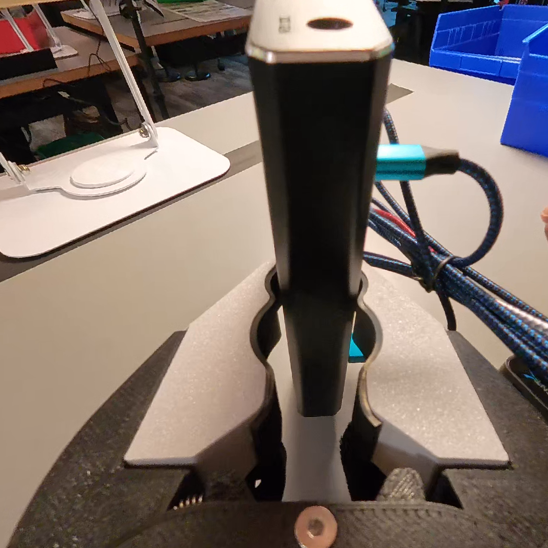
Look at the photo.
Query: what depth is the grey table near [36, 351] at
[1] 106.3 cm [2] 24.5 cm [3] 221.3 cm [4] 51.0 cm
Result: [2]
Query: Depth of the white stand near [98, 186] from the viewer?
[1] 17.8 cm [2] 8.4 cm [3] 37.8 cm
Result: [3]
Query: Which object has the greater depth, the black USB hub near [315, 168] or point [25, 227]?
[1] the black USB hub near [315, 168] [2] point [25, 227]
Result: [2]
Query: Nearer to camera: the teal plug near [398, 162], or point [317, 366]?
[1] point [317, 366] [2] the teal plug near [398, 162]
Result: [2]
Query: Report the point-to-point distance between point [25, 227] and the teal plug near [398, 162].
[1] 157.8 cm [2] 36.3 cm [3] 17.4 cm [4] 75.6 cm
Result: [2]
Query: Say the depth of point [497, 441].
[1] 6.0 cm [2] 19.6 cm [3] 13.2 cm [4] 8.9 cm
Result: [1]
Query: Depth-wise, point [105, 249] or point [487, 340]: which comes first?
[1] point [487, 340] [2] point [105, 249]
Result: [1]
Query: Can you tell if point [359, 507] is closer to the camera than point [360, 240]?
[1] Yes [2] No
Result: [1]
